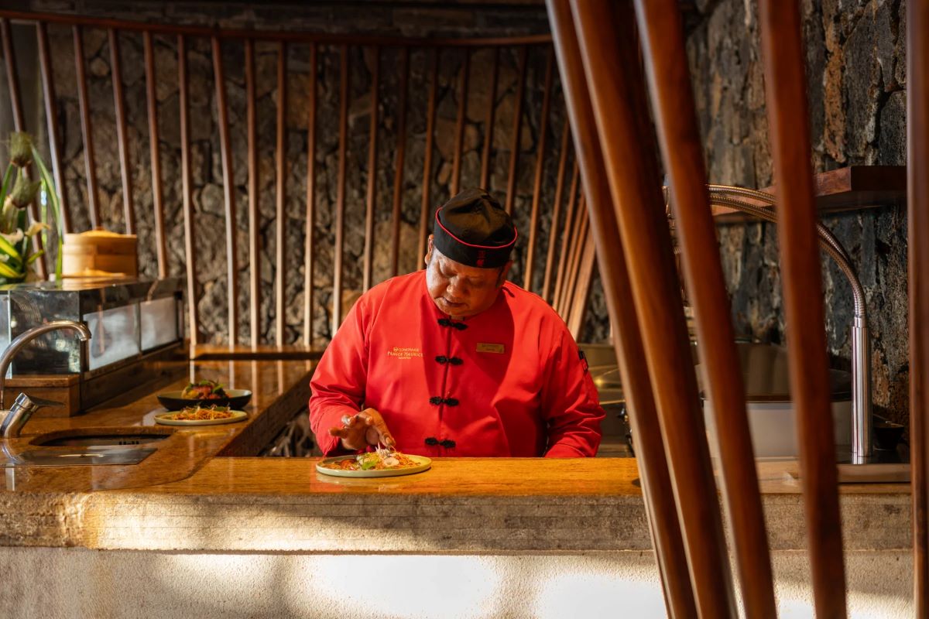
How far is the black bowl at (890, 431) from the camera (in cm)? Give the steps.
Opposite edges: (879, 416), (879, 449)
Real size ≈ 7.6 cm
Size in pixels = 449 - 416 = 33 px
Focal length ≈ 950 px
Depth = focal length * real size / size in pixels = 950 * 7.6 / 33 = 218.8 cm
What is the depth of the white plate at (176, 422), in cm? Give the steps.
Opposite edges: (154, 420), (248, 417)
Real size ≈ 27.6 cm
Size in pixels = sqrt((248 - 154)^2 + (420 - 417)^2) = 94 px
Depth = focal length * real size / size in pixels = 950 * 27.6 / 94 = 278.9 cm
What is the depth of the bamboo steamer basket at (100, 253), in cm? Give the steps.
Opposite edges: (62, 254), (137, 255)
Real size ≈ 30.5 cm
Size in pixels = sqrt((137 - 62)^2 + (255 - 254)^2) = 75 px
Depth = focal length * real size / size in pixels = 950 * 30.5 / 75 = 386.3 cm
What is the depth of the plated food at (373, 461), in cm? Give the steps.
Opposite edges: (315, 468), (430, 458)
Real size ≈ 25.8 cm
Size in pixels = sqrt((430 - 315)^2 + (468 - 458)^2) = 115 px
Depth = focal length * real size / size in pixels = 950 * 25.8 / 115 = 213.1 cm
